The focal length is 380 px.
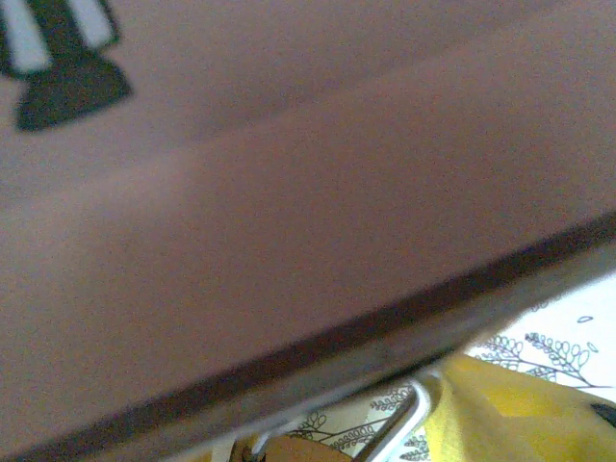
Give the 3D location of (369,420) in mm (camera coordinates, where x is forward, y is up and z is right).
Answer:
(101, -51, 16)

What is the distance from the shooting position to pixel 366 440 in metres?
0.101

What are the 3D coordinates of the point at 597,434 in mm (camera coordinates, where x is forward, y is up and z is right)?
(56, -31, 43)

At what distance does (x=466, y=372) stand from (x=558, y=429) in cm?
2.1

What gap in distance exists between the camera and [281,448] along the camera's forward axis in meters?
0.097

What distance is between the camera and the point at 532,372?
0.343 ft

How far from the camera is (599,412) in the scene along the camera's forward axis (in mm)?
61

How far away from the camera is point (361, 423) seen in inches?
3.98

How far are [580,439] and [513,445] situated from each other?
13 mm

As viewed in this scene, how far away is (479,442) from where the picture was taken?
60 mm

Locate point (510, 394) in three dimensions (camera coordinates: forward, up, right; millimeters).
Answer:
(71, -31, 38)

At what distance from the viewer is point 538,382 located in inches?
2.81

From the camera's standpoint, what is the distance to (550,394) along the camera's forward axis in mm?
67

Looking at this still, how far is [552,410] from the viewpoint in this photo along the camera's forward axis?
0.210 ft
